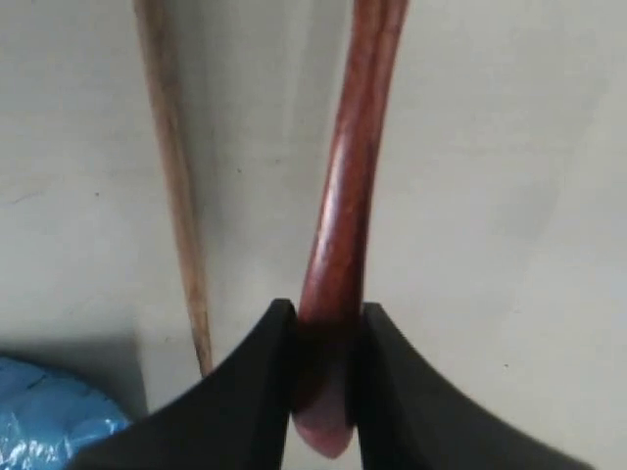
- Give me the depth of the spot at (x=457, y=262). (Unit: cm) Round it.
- 15 cm
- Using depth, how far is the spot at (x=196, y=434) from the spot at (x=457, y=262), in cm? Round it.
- 11 cm
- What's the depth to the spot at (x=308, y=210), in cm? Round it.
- 13 cm
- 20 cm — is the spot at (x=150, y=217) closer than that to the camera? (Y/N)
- Y
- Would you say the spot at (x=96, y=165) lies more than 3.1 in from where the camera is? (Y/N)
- Y
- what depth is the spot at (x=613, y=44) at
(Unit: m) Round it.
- 0.10 m
